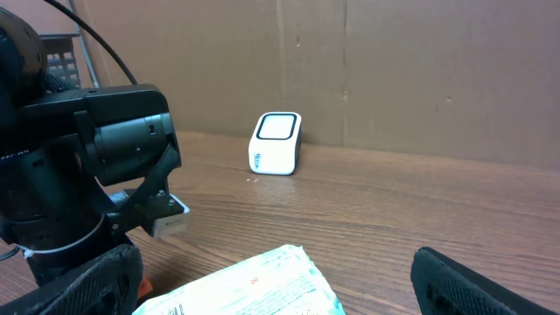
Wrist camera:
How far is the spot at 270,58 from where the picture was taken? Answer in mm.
637 mm.

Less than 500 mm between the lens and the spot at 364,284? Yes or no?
Yes.

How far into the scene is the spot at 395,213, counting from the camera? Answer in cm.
41.2 cm.

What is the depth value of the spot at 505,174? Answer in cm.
48.8 cm.

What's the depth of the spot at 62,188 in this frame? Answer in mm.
199 mm.

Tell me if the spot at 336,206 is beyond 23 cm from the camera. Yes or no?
Yes.

